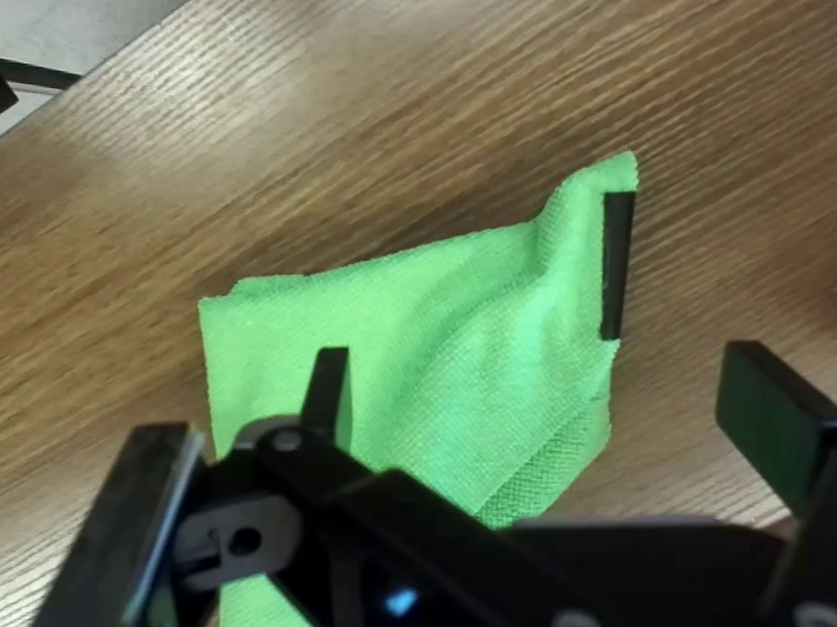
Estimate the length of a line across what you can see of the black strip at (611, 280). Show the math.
Physical size ≈ 5.3 cm
Edge pixels: (606, 341), (620, 191)
Size in the image = √((620 − 606)² + (341 − 191)²) = 151 px
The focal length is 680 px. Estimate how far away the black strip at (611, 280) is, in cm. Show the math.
Depth = focal length × physical size / size in the image = 680 × 5.3 / 151 = 23.9 cm
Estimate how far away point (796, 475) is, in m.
0.123
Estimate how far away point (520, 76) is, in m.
0.235
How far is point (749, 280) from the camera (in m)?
0.249
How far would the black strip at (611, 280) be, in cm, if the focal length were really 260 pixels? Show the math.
Depth = focal length × physical size / size in the image = 260 × 5.3 / 151 = 9.1 cm
